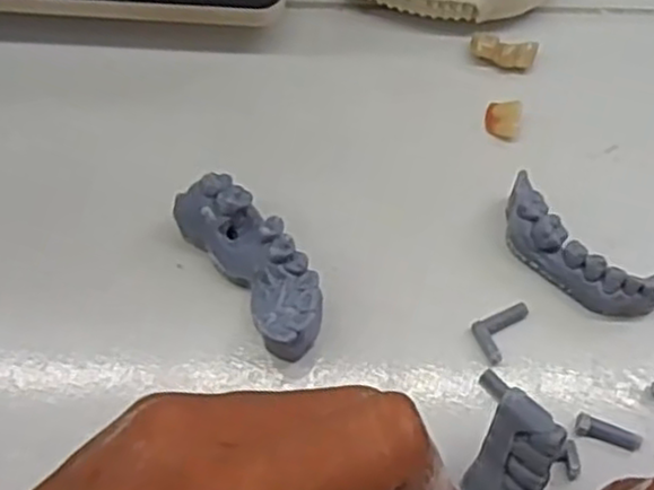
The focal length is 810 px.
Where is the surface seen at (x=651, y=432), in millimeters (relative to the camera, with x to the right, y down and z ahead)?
(107, 62, 263)

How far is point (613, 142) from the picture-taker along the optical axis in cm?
30.9

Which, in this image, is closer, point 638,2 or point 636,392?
point 636,392

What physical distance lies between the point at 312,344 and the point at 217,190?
0.204 ft

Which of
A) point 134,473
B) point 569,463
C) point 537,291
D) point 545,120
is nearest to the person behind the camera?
point 134,473

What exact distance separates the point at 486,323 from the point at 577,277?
0.04 m

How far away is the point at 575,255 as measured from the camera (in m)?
0.27

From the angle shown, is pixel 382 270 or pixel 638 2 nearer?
pixel 382 270

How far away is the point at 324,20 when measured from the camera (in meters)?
0.34

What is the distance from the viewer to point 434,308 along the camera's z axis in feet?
0.93

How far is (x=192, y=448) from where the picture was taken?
195 millimetres

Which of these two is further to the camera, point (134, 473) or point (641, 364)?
point (641, 364)

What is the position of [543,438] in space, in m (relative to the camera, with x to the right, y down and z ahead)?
(0.061, 0.055, 0.226)

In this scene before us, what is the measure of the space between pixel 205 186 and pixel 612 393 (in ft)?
0.51

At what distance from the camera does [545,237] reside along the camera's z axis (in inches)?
10.81

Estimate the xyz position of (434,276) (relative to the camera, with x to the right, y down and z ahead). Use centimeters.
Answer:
(3.9, 1.1, 28.9)

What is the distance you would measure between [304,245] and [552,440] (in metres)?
0.11

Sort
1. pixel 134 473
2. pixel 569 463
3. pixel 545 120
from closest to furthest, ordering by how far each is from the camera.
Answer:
pixel 134 473
pixel 569 463
pixel 545 120

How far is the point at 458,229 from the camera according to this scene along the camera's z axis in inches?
11.66

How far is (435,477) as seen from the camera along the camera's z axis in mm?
202

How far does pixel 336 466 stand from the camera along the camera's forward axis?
18.6cm

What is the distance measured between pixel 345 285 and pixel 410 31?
0.377 feet

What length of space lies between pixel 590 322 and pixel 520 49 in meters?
0.11
